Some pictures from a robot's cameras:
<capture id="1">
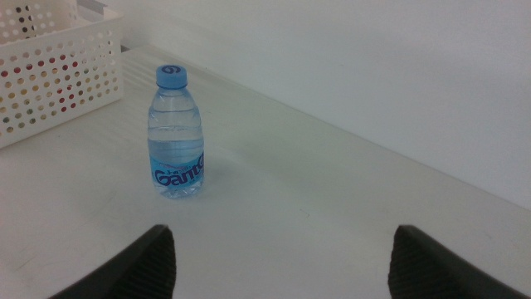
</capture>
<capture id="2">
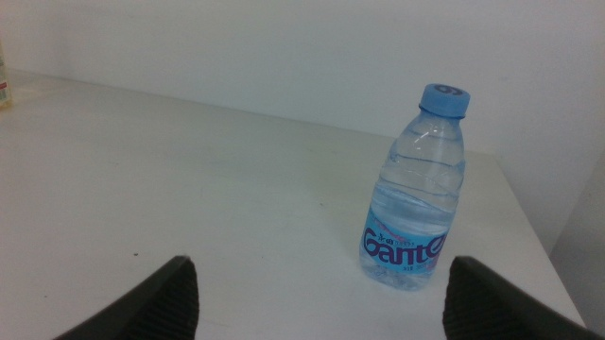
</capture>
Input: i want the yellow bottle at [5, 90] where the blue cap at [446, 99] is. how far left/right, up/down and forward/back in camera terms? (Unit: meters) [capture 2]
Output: right by 0.474, then down by 0.053, then back by 0.254
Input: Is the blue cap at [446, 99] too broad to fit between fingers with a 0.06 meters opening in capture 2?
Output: no
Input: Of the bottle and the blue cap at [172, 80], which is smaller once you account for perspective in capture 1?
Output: blue cap
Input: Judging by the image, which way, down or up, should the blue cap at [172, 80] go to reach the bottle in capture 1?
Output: down
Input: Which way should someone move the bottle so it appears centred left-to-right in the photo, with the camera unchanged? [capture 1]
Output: right
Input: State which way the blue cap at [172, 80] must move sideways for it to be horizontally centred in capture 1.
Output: right
